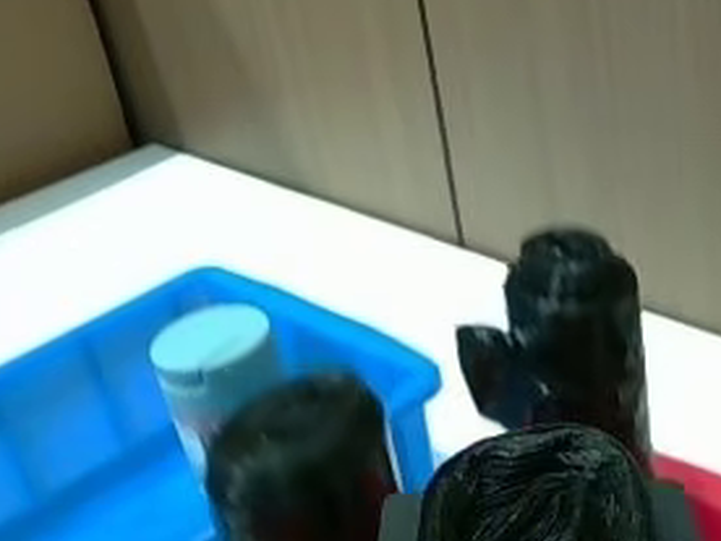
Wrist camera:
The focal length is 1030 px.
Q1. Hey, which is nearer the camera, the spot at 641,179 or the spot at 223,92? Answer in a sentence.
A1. The spot at 641,179 is closest.

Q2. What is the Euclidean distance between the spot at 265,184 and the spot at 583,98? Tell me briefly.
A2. roughly 34.4 cm

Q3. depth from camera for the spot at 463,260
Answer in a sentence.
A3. The depth is 63.8 cm.

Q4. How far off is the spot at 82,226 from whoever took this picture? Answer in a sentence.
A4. It's 80.4 cm away.

